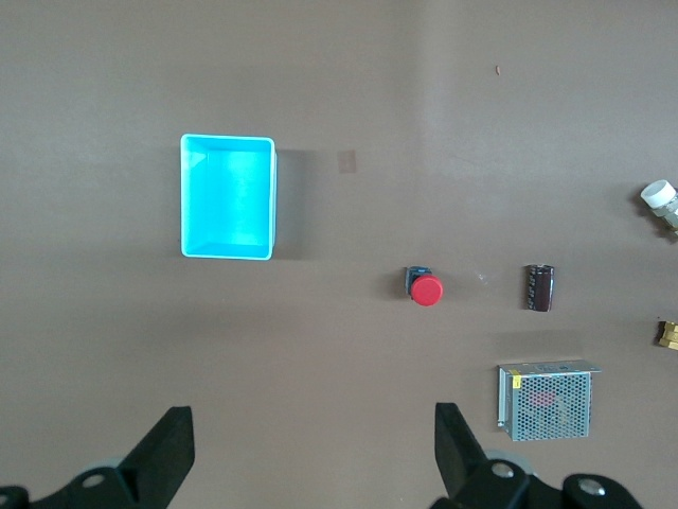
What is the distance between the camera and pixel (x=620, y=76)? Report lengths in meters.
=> 0.54 m
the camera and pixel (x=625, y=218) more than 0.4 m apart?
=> yes
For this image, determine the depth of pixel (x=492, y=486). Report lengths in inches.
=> 4 in
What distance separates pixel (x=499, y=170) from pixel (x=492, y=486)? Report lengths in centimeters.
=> 52 cm
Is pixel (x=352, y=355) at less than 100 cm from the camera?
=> yes
